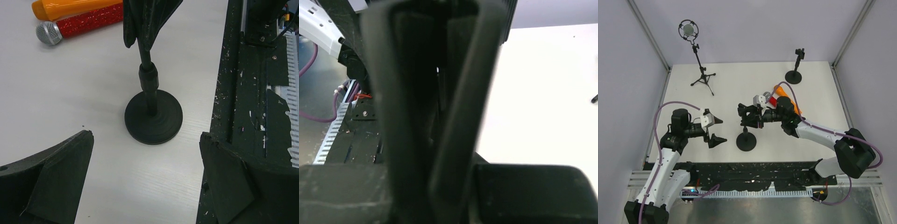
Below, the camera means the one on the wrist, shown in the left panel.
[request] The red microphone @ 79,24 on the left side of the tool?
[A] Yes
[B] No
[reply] A
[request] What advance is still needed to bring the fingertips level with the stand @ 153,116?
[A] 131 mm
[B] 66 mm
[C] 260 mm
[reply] A
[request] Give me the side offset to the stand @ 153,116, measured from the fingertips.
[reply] 11 mm to the right
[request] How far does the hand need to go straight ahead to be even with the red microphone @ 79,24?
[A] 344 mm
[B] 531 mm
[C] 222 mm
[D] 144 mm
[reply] A
